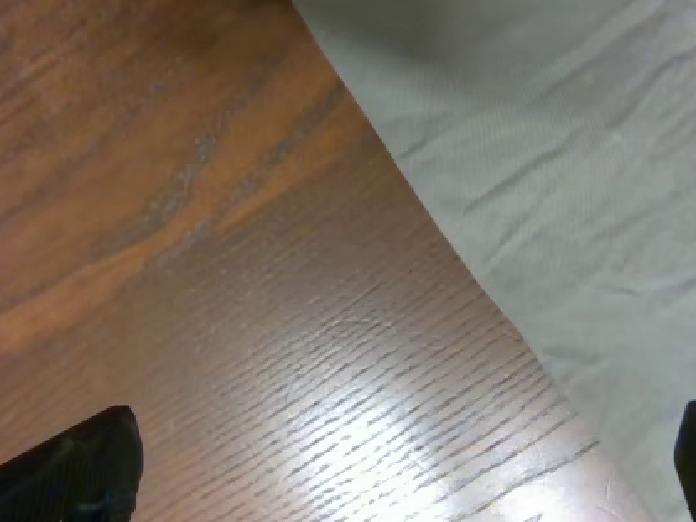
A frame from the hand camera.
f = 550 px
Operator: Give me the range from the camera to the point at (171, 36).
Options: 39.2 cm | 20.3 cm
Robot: 20.3 cm
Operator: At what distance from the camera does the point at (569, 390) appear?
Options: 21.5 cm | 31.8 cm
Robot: 21.5 cm
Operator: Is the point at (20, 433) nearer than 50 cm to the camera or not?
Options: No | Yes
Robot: Yes
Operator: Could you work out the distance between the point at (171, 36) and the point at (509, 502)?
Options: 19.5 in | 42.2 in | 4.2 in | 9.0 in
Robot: 9.0 in
